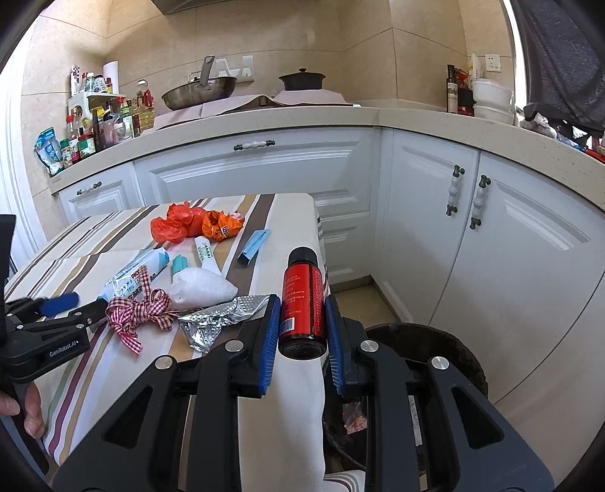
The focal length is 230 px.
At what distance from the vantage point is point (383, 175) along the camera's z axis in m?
0.741

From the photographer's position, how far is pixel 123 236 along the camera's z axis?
1.129 ft

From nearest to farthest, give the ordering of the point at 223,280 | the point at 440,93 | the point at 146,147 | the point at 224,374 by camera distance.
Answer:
the point at 224,374
the point at 223,280
the point at 146,147
the point at 440,93

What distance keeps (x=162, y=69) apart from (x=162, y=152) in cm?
73.6

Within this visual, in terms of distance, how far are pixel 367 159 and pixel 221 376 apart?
2.554 feet

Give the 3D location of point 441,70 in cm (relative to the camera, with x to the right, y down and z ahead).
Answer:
(57.8, -72.4, 63.6)

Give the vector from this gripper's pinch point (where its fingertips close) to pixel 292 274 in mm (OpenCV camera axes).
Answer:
(-7, -19, 2)

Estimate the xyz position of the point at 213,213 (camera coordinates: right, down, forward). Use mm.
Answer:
(-123, -42, 303)

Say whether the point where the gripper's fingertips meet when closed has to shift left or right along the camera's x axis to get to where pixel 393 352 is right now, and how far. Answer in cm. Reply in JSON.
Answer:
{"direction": "right", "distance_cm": 3.1}

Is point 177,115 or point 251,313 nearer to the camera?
point 251,313

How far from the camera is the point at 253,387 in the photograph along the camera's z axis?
2.50 inches

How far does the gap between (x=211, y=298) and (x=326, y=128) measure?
0.625 metres

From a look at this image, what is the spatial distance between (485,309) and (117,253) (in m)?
0.724

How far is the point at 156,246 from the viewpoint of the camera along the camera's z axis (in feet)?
0.999

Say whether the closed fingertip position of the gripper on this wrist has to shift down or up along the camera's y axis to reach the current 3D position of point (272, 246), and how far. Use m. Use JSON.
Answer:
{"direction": "up", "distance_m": 0.034}

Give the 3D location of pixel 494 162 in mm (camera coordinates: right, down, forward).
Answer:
(367, -156, 314)

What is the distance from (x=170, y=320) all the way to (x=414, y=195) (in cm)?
64.7

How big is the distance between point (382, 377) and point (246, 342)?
5.2 centimetres

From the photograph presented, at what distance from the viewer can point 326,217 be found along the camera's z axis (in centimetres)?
81.0

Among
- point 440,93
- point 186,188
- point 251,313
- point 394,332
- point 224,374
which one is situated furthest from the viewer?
point 440,93

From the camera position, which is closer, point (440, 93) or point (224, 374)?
point (224, 374)

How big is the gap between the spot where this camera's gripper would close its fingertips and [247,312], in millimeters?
69

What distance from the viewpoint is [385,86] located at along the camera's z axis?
2.377 ft

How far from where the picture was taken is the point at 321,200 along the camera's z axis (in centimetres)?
77.2

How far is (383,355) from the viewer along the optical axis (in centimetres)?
7.1

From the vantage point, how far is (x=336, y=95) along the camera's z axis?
0.744 metres

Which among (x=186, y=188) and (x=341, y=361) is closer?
(x=341, y=361)
